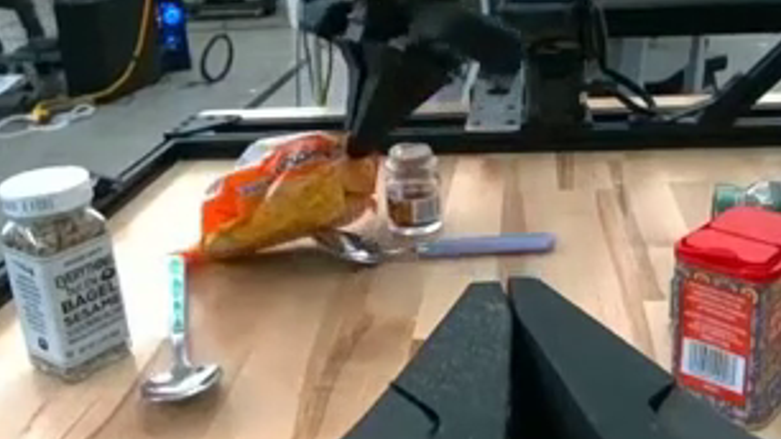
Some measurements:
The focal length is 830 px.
Would turning the camera to the right make the lid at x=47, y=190 drift toward the edge of the frame? -> yes
If the lid is the target, which direction of camera turn would correct the aim, left or right? -> left
